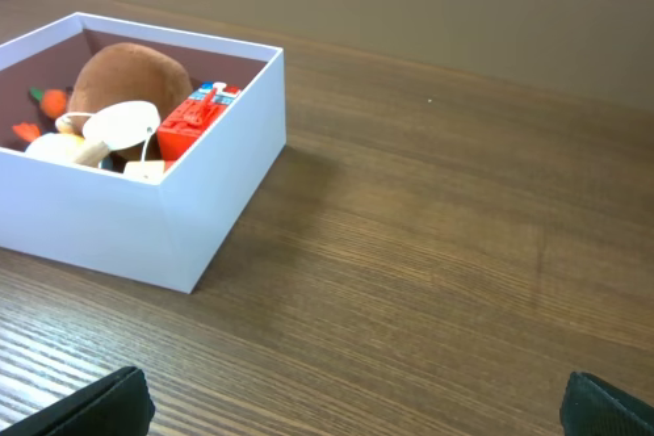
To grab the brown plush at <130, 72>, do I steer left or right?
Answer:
Left.
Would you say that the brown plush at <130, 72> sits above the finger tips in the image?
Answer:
Yes.
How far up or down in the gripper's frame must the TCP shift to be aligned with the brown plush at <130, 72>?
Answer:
Up 5.0 cm.
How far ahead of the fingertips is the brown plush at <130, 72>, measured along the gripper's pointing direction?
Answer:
26.7 cm.
